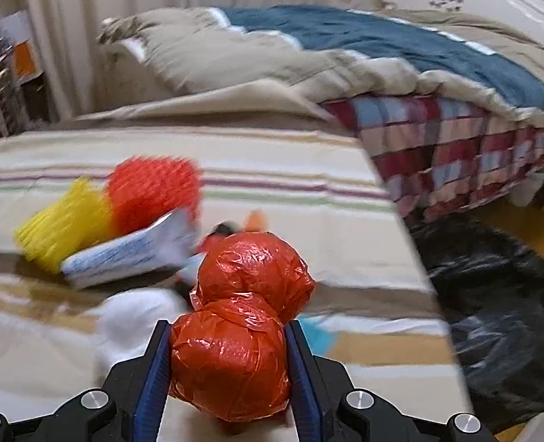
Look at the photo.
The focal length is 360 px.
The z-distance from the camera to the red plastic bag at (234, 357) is 9.8 centimeters.
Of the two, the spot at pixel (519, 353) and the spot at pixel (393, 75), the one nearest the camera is the spot at pixel (519, 353).
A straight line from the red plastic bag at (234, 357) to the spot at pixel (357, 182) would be 28.8 centimeters long.
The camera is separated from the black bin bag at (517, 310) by 39.9 centimeters.
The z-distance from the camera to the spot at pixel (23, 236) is 22.4 centimeters.
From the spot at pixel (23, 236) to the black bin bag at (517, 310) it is 55.8 centimeters.
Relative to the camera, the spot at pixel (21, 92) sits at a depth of 138.1 centimeters.
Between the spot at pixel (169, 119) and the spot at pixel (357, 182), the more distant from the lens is the spot at pixel (169, 119).
